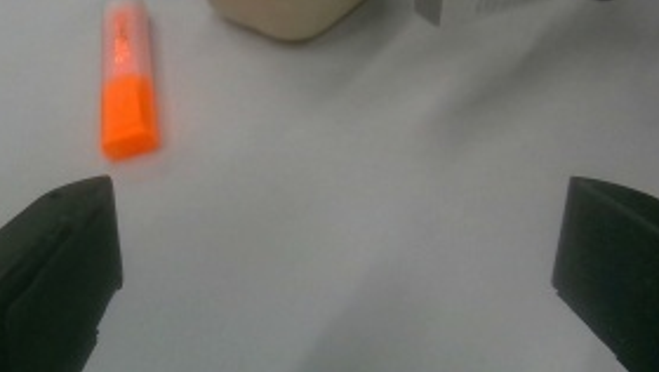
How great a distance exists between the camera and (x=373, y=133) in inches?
8.56

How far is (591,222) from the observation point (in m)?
0.088

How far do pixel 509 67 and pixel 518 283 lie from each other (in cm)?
11.0

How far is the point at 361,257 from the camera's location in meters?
0.180

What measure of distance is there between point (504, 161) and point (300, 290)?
9.4cm

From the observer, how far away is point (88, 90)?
25.0 cm

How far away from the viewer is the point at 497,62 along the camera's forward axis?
24.0 centimetres

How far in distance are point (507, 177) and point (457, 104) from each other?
4.3 cm

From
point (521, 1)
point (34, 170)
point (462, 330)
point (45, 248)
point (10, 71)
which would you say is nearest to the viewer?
point (45, 248)

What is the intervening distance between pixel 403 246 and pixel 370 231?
0.013 metres

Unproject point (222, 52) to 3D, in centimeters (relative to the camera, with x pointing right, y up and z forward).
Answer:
(-5.6, 7.0, 26.2)

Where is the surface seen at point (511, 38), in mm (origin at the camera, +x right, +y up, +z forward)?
(87, 71, 250)

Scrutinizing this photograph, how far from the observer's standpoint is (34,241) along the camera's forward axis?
0.067m

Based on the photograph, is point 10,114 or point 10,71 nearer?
point 10,114

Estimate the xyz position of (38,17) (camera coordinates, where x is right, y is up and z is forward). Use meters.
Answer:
(-0.181, 0.105, 0.300)

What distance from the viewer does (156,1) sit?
300 mm

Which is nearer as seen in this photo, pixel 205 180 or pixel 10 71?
pixel 205 180

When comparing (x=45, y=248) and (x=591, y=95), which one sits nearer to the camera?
(x=45, y=248)

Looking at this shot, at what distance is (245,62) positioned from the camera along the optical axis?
10.01 inches

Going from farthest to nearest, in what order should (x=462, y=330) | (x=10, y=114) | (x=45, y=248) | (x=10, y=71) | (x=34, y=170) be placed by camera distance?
(x=10, y=71) → (x=10, y=114) → (x=34, y=170) → (x=462, y=330) → (x=45, y=248)

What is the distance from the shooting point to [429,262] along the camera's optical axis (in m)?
0.178

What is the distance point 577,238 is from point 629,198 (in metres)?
0.011

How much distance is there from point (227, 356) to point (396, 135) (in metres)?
0.111
